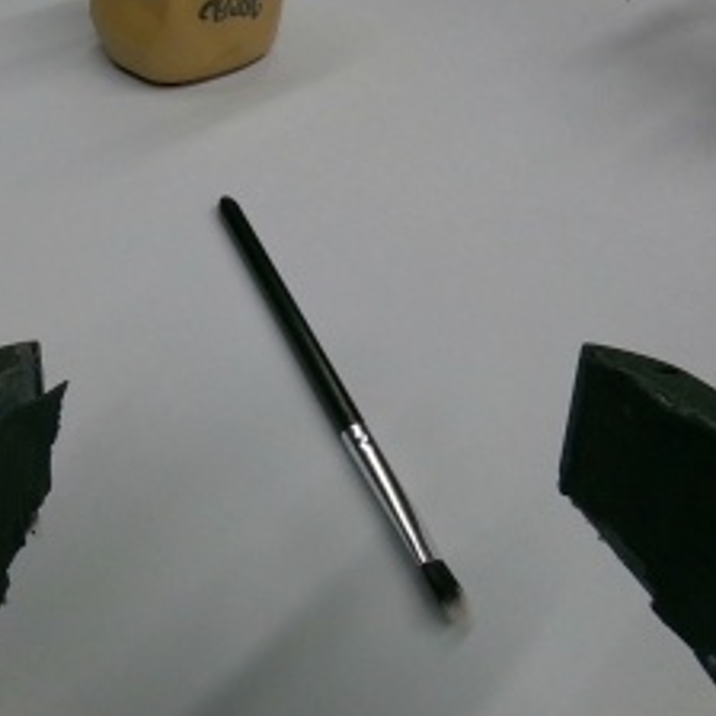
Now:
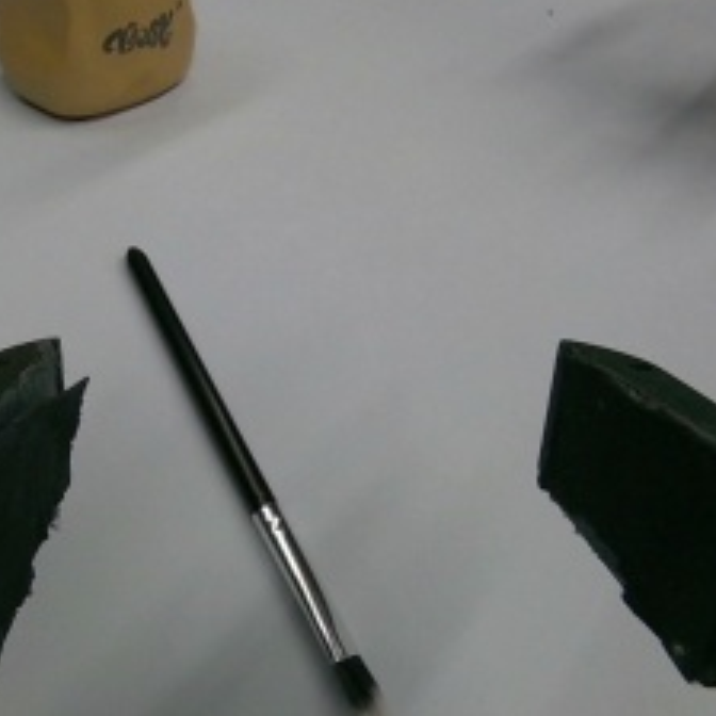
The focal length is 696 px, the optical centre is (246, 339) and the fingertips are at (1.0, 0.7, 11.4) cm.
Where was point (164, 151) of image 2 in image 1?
[253, 116]
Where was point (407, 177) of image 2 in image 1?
[484, 148]
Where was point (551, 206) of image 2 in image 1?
[623, 183]
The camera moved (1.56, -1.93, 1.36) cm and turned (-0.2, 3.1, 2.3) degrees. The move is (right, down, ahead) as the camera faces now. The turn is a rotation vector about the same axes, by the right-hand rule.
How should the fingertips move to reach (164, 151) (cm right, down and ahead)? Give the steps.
Same point in image 1: (253, 116)
Lens distortion: small
With the camera's turn undone = (253, 116) rotated by (0.2, -3.1, -2.3) degrees = (206, 114)
Disparity in x = 206 - 164 = 42 px
Pixels from centre = 206 - 246 = -40 px
Depth = (focal length * move right - pixels from centre * move ahead) / disparity = (696 * 1.56 - (-40) * 1.36) / 42 = (1085.76 - (-54.4)) / 42 = 1140.16 / 42 = 27.1 cm
Right of the camera = (x - centre x) * depth / focal length = (164 - 246) * 27.1 / 696 = -3.2 cm
Down from the camera = (y - centre y) * depth / focal length = (151 - 339) * 27.1 / 696 = -7.3 cm
From the fingertips = (right, down, depth) - fingertips = (-3.2, -7.3, 27.1) - (1.0, 0.7, 11.4) = (-4.2, -8.0, 15.7) cm
Between the fingers? no
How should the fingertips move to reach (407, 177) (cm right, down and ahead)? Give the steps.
Same point in image 1: (484, 148)
Lens distortion: small
With the camera's turn undone = (484, 148) rotated by (0.2, -3.1, -2.3) degrees = (435, 140)
Disparity in y = 140 - 177 = -37 px
Pixels from centre = 140 - 339 = -199 px
Depth = (focal length * move down - pixels from centre * move ahead) / disparity = (696 * (-1.93) - (-199) * 1.36) / (-37) = (-1343.28 - (-270.64)) / (-37) = -1072.64 / (-37) = 29.0 cm
Right of the camera = (x - centre x) * depth / focal length = (407 - 246) * 29.0 / 696 = 6.7 cm
Down from the camera = (y - centre y) * depth / focal length = (177 - 339) * 29.0 / 696 = -6.8 cm
From the fingertips = (right, down, depth) - fingertips = (6.7, -6.8, 29.0) - (1.0, 0.7, 11.4) = (5.7, -7.5, 17.6) cm
Between the fingers? no
